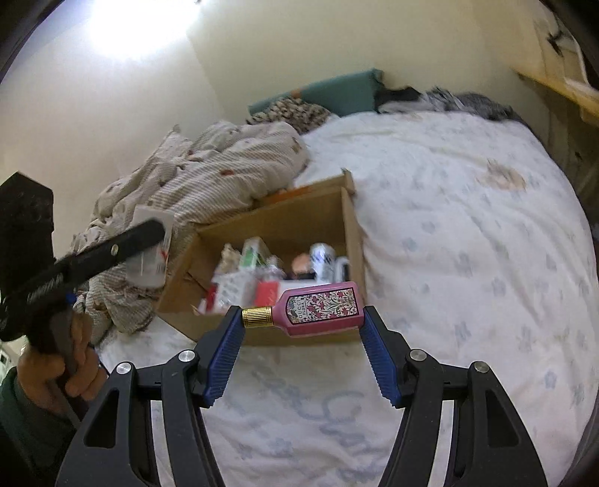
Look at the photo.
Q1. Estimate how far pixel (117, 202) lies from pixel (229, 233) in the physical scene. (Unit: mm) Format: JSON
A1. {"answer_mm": 482}

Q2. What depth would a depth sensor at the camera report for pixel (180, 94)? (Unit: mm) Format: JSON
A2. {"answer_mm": 1283}

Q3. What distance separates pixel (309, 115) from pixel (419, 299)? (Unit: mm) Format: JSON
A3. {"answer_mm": 1017}

